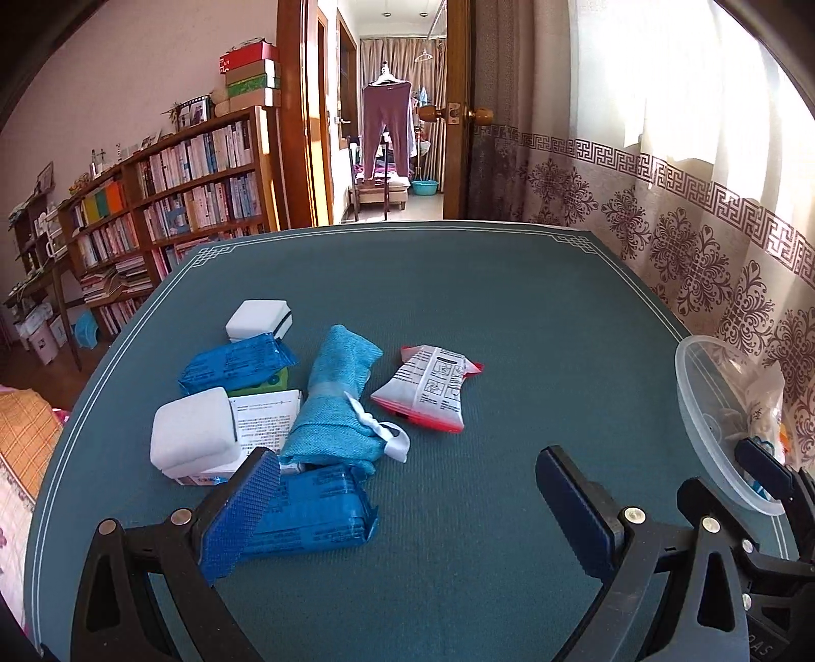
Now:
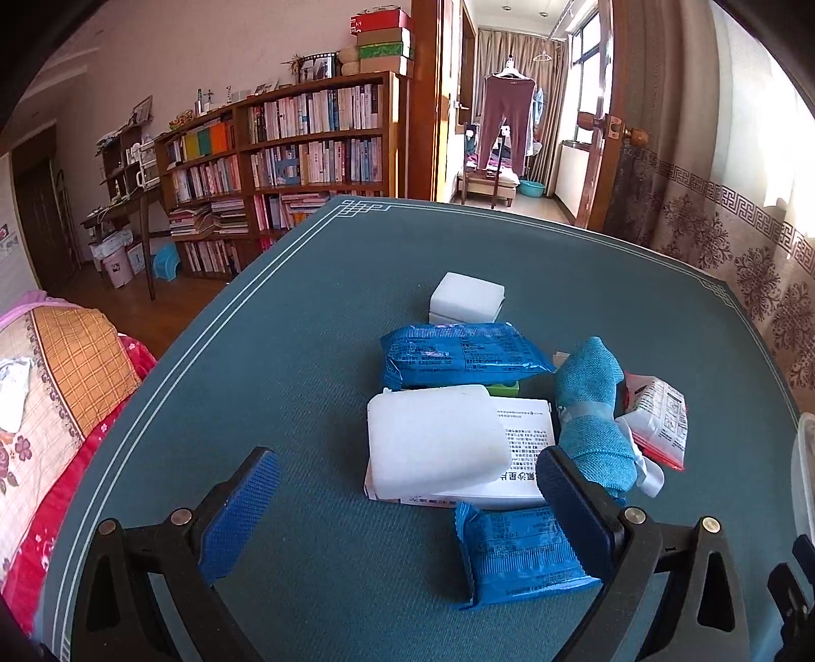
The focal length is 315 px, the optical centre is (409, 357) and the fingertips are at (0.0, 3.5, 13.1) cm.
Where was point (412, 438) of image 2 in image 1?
[168, 436]
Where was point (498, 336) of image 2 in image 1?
[254, 346]
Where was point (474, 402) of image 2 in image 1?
[210, 401]
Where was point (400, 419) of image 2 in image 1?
[165, 423]
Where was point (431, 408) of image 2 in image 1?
[184, 410]
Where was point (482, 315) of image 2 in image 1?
[261, 330]
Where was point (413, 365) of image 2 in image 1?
[192, 382]
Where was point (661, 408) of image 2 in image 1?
[423, 374]
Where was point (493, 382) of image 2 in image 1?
[258, 382]
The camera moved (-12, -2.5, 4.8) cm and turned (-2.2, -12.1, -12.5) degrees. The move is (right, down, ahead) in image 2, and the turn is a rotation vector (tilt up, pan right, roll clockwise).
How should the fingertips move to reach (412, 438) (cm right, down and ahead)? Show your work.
In image 1: (168, 436)
Lens distortion: too large to triangulate
Depth by eye ≈ 13.2 cm
Right of the camera = (x - centre x) × depth / focal length = (412 - 409) × 13.2 / 315 = 0.1 cm
Down from the camera = (y - centre y) × depth / focal length = (438 - 357) × 13.2 / 315 = 3.4 cm
From the fingertips = (right, down, depth) - fingertips = (0.1, 3.4, 13.2) - (0.0, 3.5, 13.1) = (0.1, -0.1, 0.1) cm
Between the fingers? yes
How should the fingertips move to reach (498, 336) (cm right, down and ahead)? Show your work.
In image 1: (254, 346)
Lens distortion: too large to triangulate
Depth by eye ≈ 19.0 cm
Right of the camera = (x - centre x) × depth / focal length = (498 - 409) × 19.0 / 315 = 5.4 cm
Down from the camera = (y - centre y) × depth / focal length = (336 - 357) × 19.0 / 315 = -1.3 cm
From the fingertips = (right, down, depth) - fingertips = (5.4, -1.3, 19.0) - (0.0, 3.5, 13.1) = (5.4, -4.8, 5.9) cm
Between the fingers? no
